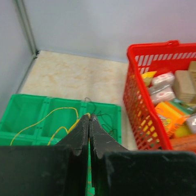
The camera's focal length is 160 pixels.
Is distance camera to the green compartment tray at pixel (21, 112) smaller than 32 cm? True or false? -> False
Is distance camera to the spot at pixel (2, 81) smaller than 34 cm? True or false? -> False
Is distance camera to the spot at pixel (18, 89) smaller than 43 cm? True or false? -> False
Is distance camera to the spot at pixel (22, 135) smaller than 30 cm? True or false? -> False
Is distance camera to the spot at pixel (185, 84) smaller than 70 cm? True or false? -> True
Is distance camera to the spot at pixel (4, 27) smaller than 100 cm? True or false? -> True
